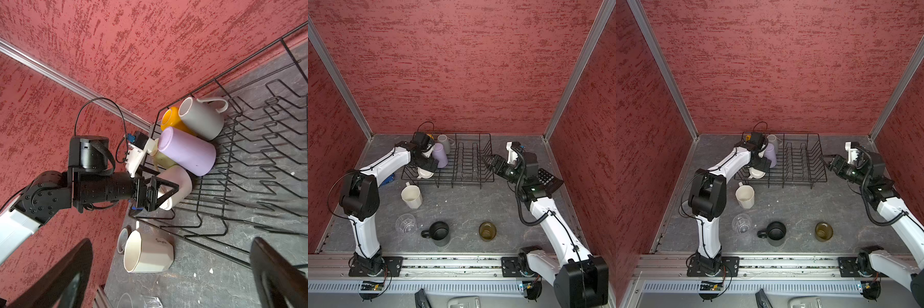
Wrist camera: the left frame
Up-down offset from the TCP line to the white faceted mug @ (146, 255), per the wrist camera?
1: 29.4 centimeters up
2: 29.4 centimeters down
2: 29.4 centimeters down
Check whether the end effector's approach axis comes within 5 centimeters of the grey mug @ (202, 121).
1: No
2: Yes
1: No
Estimate the straight-line distance from the gripper tips to the lilac tumbler @ (188, 153).
1: 299.1 centimeters
2: 65.1 centimeters
3: 30.4 centimeters
4: 139.5 centimeters
3: 30.4 centimeters
